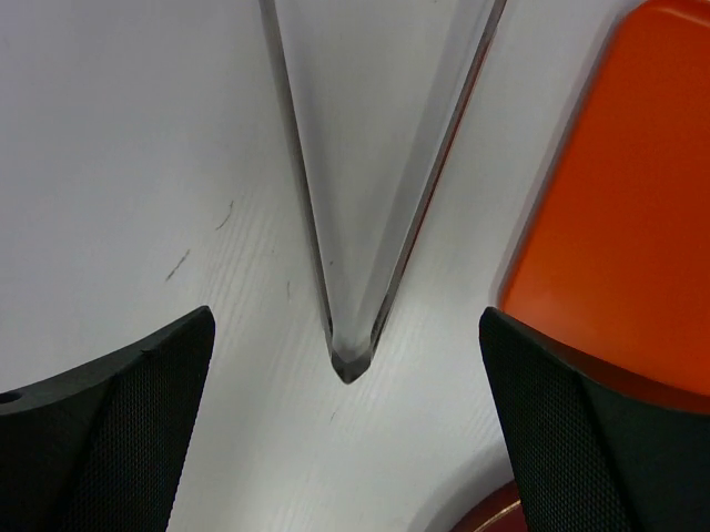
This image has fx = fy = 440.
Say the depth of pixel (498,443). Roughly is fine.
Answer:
259 mm
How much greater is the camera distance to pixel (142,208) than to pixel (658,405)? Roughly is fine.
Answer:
169 mm
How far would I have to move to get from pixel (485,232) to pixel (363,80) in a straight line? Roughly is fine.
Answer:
102 mm
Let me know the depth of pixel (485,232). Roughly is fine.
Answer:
234 mm
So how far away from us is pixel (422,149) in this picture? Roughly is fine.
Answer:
227 mm
